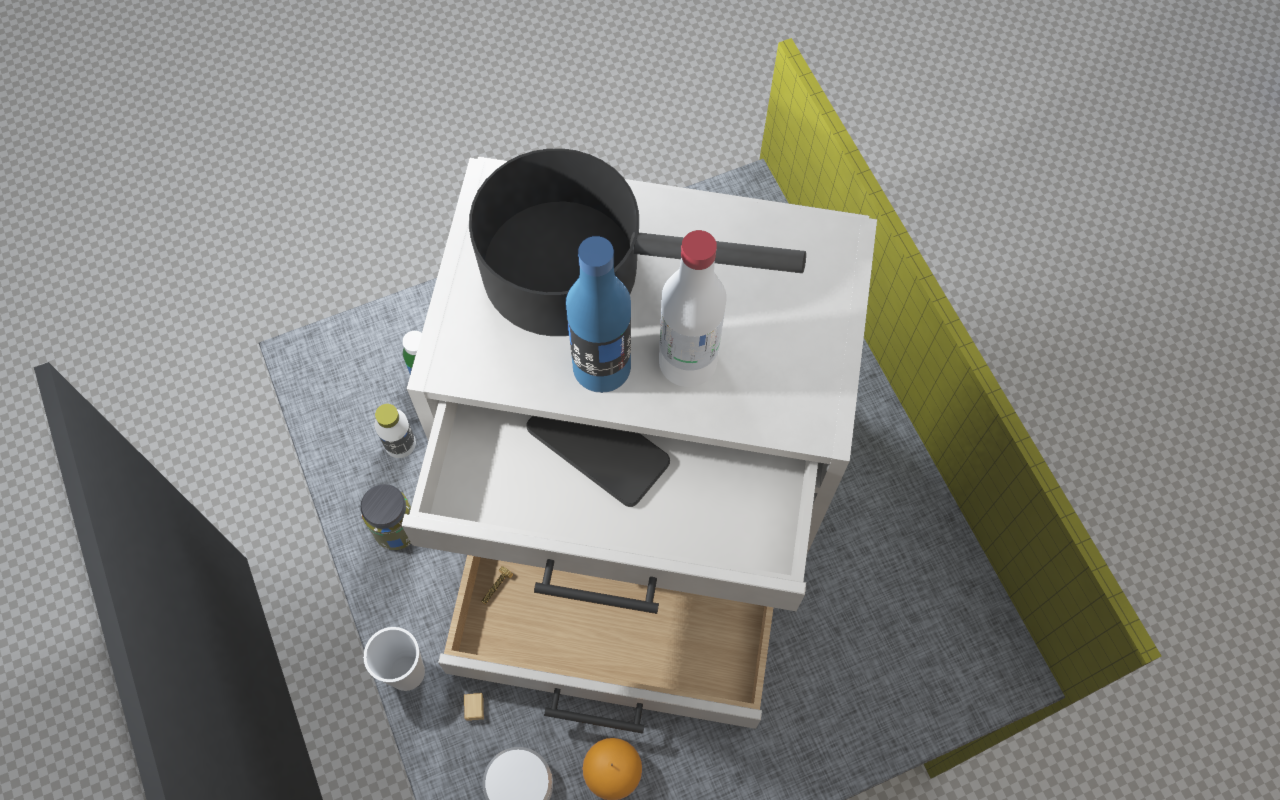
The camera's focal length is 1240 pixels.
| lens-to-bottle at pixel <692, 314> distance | 1.1 metres. |
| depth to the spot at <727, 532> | 1.3 metres. |
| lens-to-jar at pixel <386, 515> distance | 1.6 metres. |
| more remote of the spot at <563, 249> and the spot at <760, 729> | The spot at <760, 729>. |
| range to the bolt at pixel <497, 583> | 1.6 metres. |
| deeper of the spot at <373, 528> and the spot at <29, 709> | The spot at <29, 709>. |
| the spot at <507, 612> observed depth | 1.6 metres. |
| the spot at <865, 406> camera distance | 1.8 metres. |
